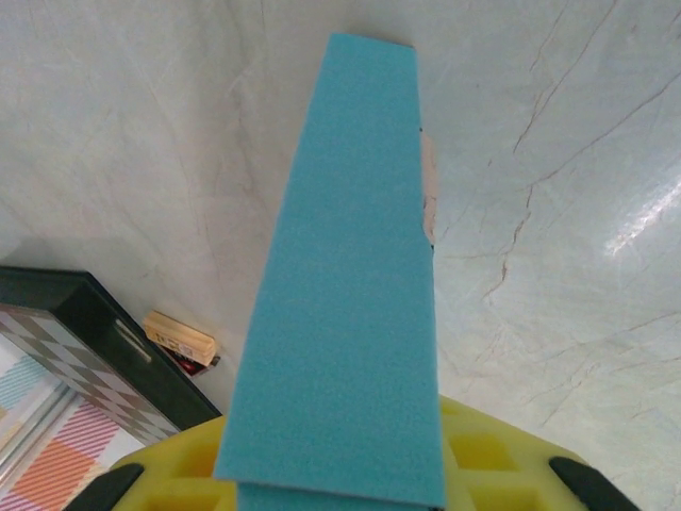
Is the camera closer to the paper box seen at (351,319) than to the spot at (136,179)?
Yes.
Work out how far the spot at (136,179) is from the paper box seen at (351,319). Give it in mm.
212 mm.
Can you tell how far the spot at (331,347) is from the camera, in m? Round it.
0.06 m.
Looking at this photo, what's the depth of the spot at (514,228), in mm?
166 mm.
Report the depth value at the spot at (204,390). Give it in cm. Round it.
46 cm.
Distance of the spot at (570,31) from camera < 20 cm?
Yes.
